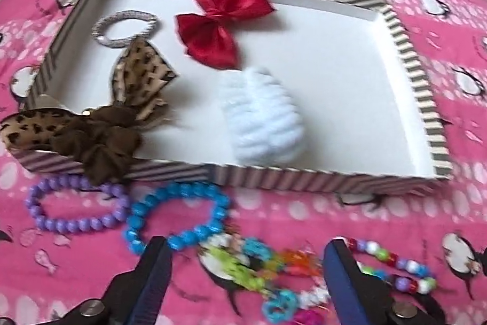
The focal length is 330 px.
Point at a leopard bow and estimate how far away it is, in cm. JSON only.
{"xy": [101, 123], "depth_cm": 19.3}
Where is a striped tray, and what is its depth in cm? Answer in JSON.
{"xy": [423, 97], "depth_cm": 25.9}
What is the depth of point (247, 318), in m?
0.194
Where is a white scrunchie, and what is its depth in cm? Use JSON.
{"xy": [263, 125], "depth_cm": 21.2}
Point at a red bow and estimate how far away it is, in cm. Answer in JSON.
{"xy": [221, 24], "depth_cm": 28.8}
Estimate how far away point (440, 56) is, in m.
0.343
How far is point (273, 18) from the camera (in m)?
0.321
